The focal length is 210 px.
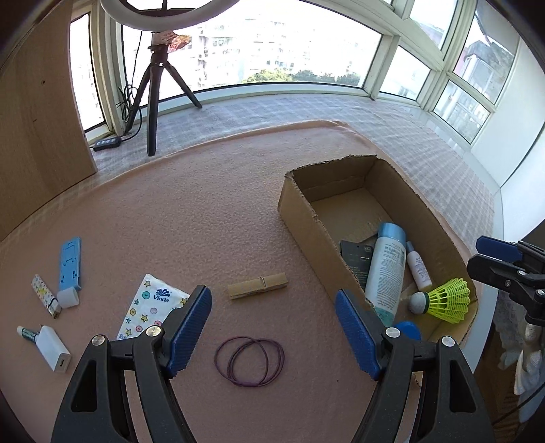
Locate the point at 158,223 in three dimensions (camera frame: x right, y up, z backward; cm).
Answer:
(-14.0, 1.1, -22.8)

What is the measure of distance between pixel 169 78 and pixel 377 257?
0.539 meters

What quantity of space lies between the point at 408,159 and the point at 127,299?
0.610 metres

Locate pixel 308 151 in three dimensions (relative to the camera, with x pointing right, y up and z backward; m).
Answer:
(0.060, 0.144, -0.349)

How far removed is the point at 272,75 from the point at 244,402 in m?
0.694

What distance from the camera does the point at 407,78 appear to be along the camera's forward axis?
746mm

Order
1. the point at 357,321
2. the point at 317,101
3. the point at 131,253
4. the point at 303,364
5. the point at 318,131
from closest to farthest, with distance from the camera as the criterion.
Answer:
the point at 357,321 < the point at 303,364 < the point at 131,253 < the point at 318,131 < the point at 317,101

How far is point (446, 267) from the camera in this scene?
0.213 meters

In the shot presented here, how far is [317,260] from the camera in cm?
20.5

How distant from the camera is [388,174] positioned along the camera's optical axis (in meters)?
0.266

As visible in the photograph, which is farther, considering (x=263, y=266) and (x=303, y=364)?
(x=263, y=266)

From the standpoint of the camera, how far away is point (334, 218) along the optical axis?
264 millimetres

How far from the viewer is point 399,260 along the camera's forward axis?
0.211 m

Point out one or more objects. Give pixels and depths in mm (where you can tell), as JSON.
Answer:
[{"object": "purple rubber bands", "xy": [250, 361]}, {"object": "wooden clothespin", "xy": [258, 286], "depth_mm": 196}, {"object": "tabletop", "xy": [204, 211], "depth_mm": 247}, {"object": "tissue pack", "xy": [151, 306], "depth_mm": 152}]

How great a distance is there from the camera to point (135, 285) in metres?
0.183

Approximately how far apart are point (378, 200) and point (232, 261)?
0.766ft

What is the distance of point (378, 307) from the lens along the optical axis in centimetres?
17.9

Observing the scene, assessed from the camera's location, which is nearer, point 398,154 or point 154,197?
point 154,197
